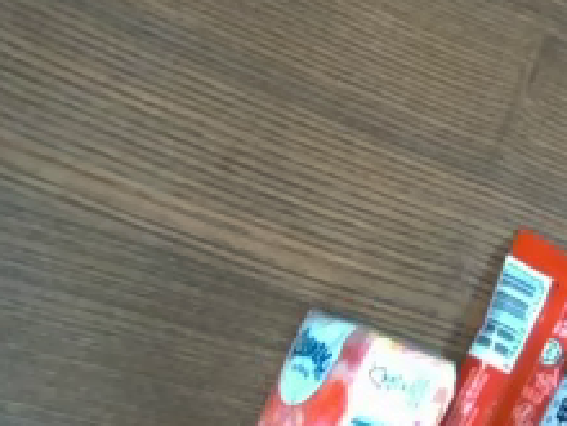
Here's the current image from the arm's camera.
The straight-line distance between the surface at 503,169 and the surface at 527,295 is 3.9 cm.
The surface at 405,416 lies at roughly 18.9 cm from the camera.
The range from the camera to the surface at 364,182 is 24.3 cm.
From where the picture was taken, the surface at 527,81 is about 25.4 cm away.
The distance between the camera and the surface at 514,68 comes out to 25.4 cm.
Measured from the camera, the surface at 503,169 is 25.2 cm away.
The photo places the surface at 527,295 at a depth of 24.6 cm.
The surface at 460,200 has a depth from the camera of 25.0 cm.
